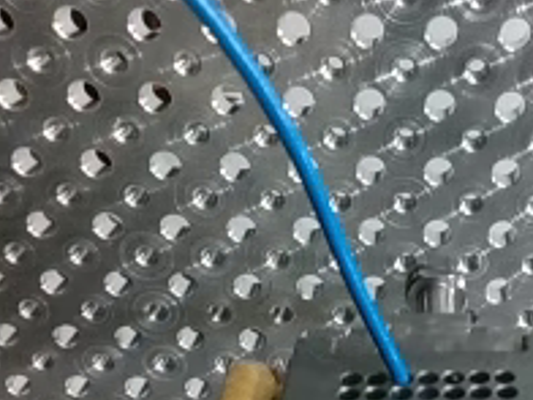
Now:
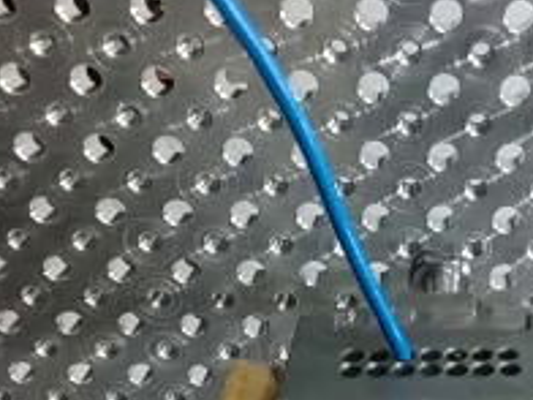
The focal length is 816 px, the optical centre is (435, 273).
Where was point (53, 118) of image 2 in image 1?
[50, 133]
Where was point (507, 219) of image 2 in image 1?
[502, 233]
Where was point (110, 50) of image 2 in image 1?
[107, 66]
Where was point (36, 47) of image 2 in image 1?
[34, 63]
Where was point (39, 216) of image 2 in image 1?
[36, 230]
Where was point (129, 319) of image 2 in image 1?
[125, 333]
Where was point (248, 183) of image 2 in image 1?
[245, 198]
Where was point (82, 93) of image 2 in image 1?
[80, 109]
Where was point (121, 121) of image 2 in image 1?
[118, 136]
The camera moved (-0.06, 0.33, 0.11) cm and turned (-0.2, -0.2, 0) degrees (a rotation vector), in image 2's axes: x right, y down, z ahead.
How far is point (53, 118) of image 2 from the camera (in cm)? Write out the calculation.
In image 1: (50, 133)
Lens distortion: small
With the camera's turn undone = (50, 133) rotated by (0.2, 0.2, 0) degrees = (53, 130)
Disparity in y = 130 − 118 = 12 px
Pixels from centre = 130 − 273 = -143 px
Depth = (focal length × move down − pixels from centre × move ahead) ÷ disparity = (816 × 0.33 − (-143) × 0.11) ÷ 12 = (269.28 − (-15.73)) ÷ 12 = 285.01 ÷ 12 = 23.8 cm
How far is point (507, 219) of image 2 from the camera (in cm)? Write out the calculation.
In image 1: (502, 233)
Lens distortion: small
With the camera's turn undone = (502, 233) rotated by (0.2, 0.2, 0) degrees = (505, 230)
Disparity in y = 230 − 219 = 11 px
Pixels from centre = 230 − 273 = -43 px
Depth = (focal length × move down − pixels from centre × move ahead) ÷ disparity = (816 × 0.33 − (-43) × 0.11) ÷ 11 = (269.28 − (-4.73)) ÷ 11 = 274.01 ÷ 11 = 24.9 cm
